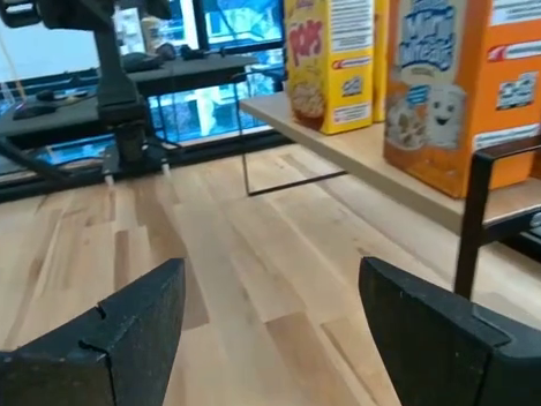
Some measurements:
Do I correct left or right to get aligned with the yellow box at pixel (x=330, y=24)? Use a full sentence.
Horizontally, the yellow box at pixel (x=330, y=24) is offset from the gripper to the right.
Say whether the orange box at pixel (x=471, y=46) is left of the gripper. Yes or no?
no
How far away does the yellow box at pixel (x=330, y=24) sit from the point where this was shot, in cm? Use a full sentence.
Along the camera's viewing axis, the yellow box at pixel (x=330, y=24) is 27.7 cm out.
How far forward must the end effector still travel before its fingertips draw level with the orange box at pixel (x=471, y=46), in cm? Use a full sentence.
The approach depth from the fingertips to the orange box at pixel (x=471, y=46) is about 8.3 cm.
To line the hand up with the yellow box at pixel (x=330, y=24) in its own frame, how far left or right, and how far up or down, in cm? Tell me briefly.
Shift 5.6 cm to the right and 8.6 cm up.
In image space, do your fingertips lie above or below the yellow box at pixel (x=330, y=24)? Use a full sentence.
The fingertips appear below the yellow box at pixel (x=330, y=24) in the image.
